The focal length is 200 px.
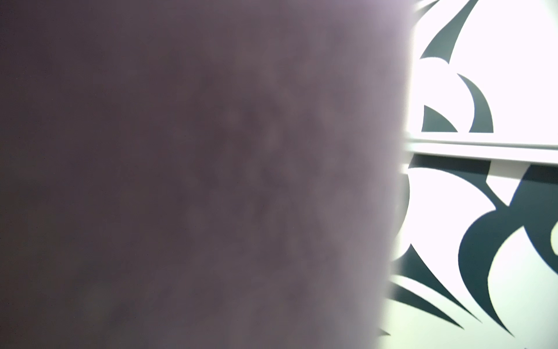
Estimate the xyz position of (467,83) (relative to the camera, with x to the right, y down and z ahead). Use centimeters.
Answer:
(28.8, -12.3, 28.1)

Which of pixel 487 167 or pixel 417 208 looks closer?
pixel 487 167

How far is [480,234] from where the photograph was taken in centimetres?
26.7

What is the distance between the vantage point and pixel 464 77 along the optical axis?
283 millimetres

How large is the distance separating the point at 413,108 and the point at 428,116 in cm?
2.7

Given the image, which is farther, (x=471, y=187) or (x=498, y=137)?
(x=471, y=187)

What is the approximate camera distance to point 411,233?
32.8 centimetres

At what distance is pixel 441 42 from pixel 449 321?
395mm

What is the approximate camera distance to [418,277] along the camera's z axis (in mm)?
316

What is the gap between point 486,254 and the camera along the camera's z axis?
26.2 centimetres

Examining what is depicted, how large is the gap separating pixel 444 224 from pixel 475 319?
0.392 feet

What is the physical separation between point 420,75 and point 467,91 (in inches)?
2.71

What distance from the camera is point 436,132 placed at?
0.997 ft

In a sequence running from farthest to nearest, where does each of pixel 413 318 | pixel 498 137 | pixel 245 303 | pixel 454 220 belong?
pixel 413 318 > pixel 454 220 > pixel 498 137 > pixel 245 303

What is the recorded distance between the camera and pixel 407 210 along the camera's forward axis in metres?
0.334

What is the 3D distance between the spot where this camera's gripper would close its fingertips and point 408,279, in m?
0.351

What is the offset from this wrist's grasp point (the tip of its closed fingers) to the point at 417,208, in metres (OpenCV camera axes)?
(0.249, 0.001, 0.228)

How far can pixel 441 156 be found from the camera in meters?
0.301

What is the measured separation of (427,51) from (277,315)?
43.7 cm

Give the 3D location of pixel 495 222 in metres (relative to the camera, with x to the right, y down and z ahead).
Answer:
(0.301, 0.058, 0.257)

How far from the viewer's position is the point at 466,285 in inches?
10.84

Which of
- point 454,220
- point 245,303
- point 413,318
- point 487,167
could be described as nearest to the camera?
point 245,303

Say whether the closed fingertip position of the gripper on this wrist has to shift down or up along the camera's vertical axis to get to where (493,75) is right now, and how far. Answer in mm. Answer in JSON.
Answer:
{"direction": "up", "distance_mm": 176}

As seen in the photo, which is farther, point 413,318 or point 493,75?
point 413,318

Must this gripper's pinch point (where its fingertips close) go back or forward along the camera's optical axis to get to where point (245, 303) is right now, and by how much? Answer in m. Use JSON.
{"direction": "back", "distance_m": 0.057}

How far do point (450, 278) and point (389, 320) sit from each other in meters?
0.125

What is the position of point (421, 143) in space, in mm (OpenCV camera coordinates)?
(240, -46, 302)
